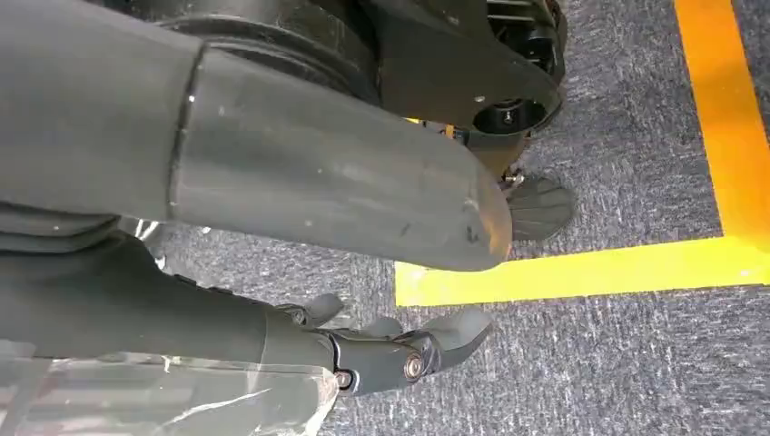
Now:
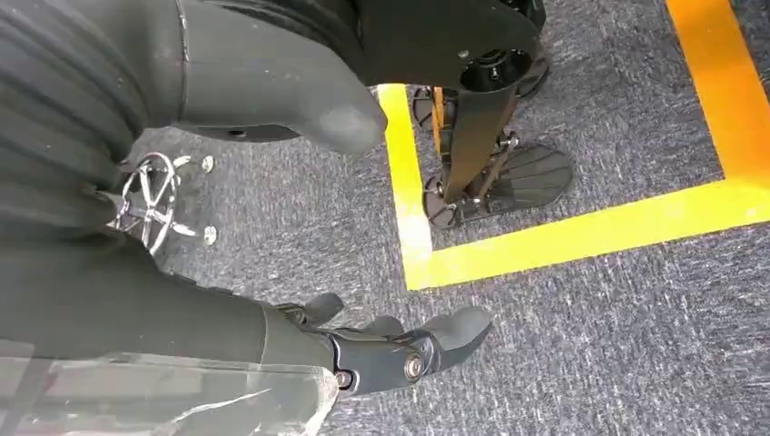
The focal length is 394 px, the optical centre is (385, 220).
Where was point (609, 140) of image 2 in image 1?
[613, 182]
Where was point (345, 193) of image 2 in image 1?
hidden
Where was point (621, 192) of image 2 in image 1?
[619, 235]
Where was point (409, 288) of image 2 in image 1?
[398, 304]
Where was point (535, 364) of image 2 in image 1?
[514, 396]
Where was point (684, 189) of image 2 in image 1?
[681, 241]
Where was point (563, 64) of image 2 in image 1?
[576, 101]
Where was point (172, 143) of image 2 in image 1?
hidden
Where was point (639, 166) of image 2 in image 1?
[640, 212]
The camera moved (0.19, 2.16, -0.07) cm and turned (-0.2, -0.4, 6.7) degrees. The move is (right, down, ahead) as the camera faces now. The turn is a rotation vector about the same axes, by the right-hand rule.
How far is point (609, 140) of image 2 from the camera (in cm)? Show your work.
Match in image 1: (613, 182)
Lens distortion: small
Without the rotation = (613, 182) rotated by (0.2, 0.4, -6.7) degrees = (611, 154)
Disparity in y = 154 - 140 = 14 px
Pixels from centre = 154 - 220 = -66 px
Depth = (focal length * move down - pixels from centre * move ahead) / disparity = (394 * 2.16 - (-66) * (-0.07)) / 14 = (851.04 - 4.62) / 14 = 846.42 / 14 = 60.5 cm
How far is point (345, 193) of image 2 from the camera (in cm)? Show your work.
Match in image 1: hidden, so can't triangulate
Estimated depth: about 84.1 cm
